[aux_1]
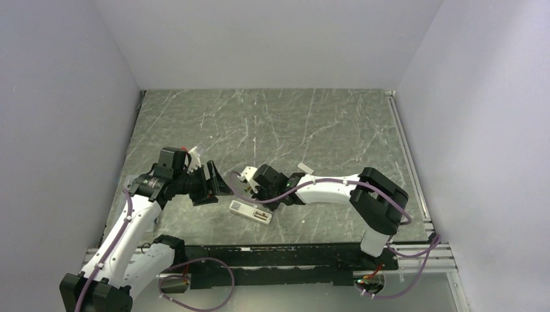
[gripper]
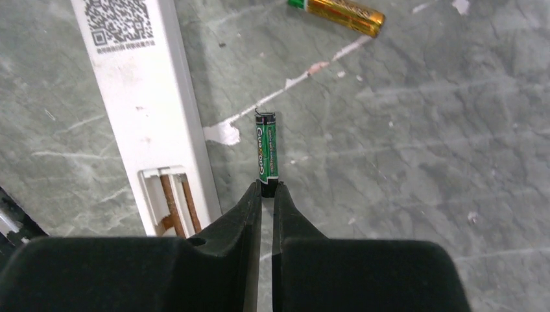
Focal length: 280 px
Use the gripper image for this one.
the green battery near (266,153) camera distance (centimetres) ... 13.8
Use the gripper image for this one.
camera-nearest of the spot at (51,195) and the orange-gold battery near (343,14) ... orange-gold battery near (343,14)
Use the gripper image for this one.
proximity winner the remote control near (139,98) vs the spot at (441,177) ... remote control near (139,98)
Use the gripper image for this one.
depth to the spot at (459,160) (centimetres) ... 14.9
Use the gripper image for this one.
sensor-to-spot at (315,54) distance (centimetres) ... 13.4
